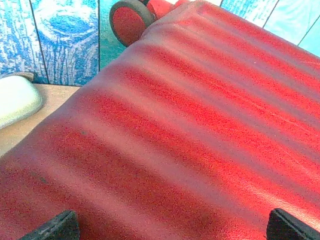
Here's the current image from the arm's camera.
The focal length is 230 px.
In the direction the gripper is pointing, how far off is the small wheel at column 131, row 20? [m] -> 0.218 m
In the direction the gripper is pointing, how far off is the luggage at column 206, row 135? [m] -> 0.058 m
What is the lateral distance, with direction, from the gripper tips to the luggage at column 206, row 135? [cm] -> right by 2.0 cm
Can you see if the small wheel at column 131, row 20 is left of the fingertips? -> yes
